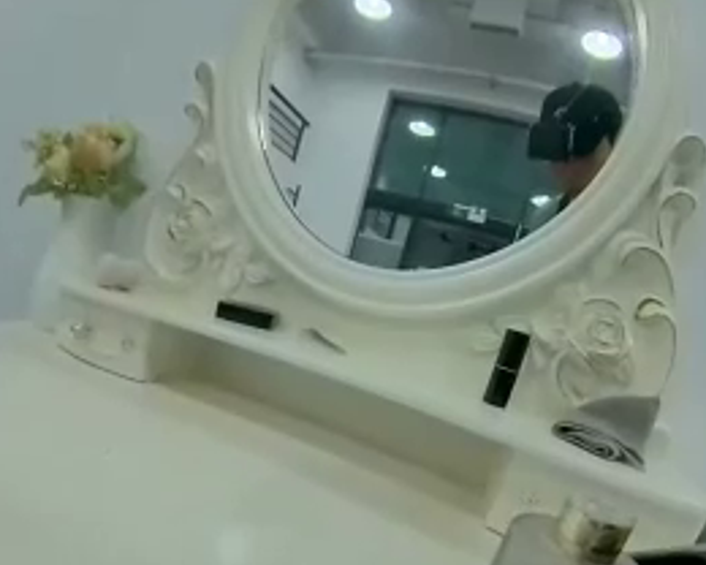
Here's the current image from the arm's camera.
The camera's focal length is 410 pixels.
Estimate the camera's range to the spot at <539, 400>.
38 centimetres.
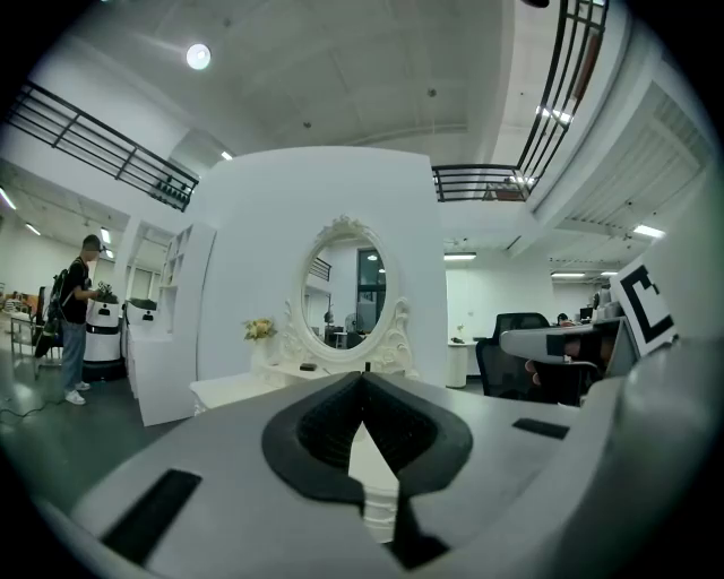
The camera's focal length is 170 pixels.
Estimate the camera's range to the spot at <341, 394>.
8 centimetres.
